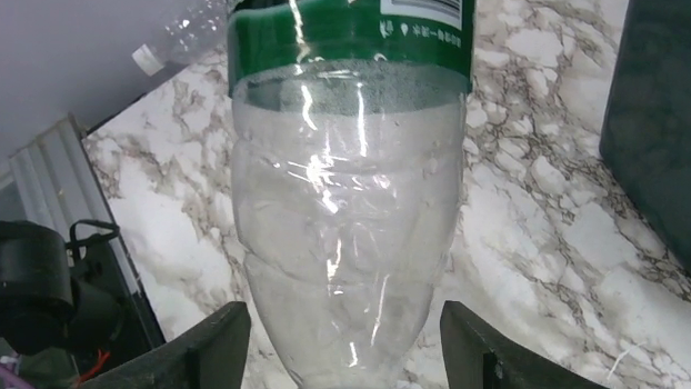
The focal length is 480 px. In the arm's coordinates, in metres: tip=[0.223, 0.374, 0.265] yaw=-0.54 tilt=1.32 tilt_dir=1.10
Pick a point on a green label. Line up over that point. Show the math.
Green label: at (300, 20)
Going straight down, the gripper lands at: (342, 310)
Error right in the picture ≈ 0.009 m, ignoring height (the point only appears left of the landing spot because of the viewpoint)
Error up in the picture ≈ 0.046 m
Picture right, in the arm's axes = (cos(yaw), sin(yaw)) = (cos(-0.54), sin(-0.54)) = (0.858, -0.514)
Picture up, in the arm's axes = (-sin(yaw), cos(yaw)) = (0.514, 0.858)
Move = error right × picture right + error up × picture up = 0.009 × (0.858, -0.514) + 0.046 × (0.514, 0.858) = (0.031, 0.035) m
Goal = tip + move = (0.223, 0.374) + (0.031, 0.035) = (0.254, 0.409) m
Distance to move = √(0.031² + 0.035²) = 0.047 m
Lined up before the move (within 0.02 m)? 0.047 ≥ 0.02, so no
